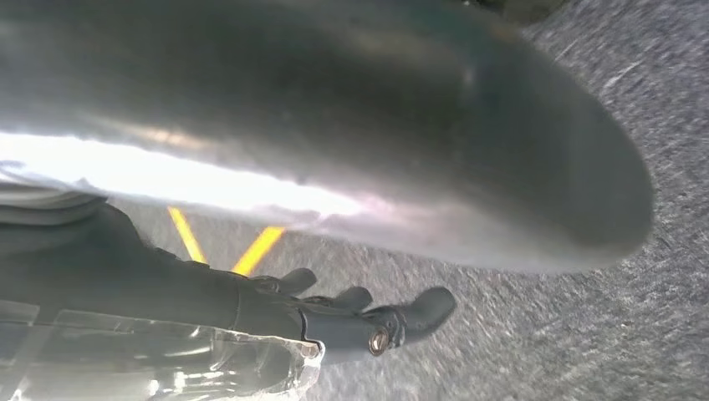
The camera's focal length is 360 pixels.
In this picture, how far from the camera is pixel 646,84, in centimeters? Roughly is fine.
about 45 cm
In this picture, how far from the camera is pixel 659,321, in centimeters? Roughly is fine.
about 45 cm
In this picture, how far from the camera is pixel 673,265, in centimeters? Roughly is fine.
about 44 cm
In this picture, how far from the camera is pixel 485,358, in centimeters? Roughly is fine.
about 58 cm
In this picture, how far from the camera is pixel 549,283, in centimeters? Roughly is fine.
about 52 cm
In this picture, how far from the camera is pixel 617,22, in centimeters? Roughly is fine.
about 46 cm
